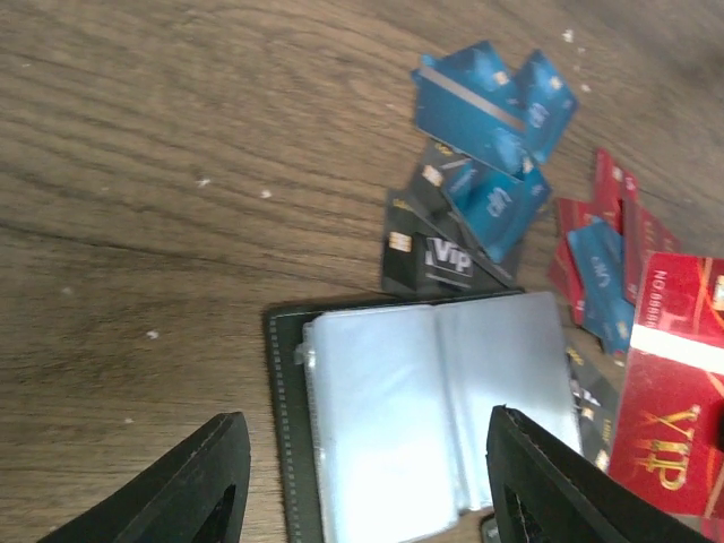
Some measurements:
<question>If the black VIP card seen at (x=423, y=263) stays put and the red VIP credit card seen at (x=668, y=458) is nudged so they separate, which way is the red VIP credit card seen at (x=668, y=458) nudged, right or left, as the camera sees it?</question>
<answer>Right.</answer>
<question>To move the view from the blue VIP card seen at (x=549, y=102) over to the black VIP card seen at (x=423, y=263), should the camera pan right or left?</question>
<answer>Left.</answer>
<question>Turning the camera which way, left or right, would succeed in moving the red VIP credit card seen at (x=668, y=458) toward the centre of the frame?</question>
<answer>Right.</answer>
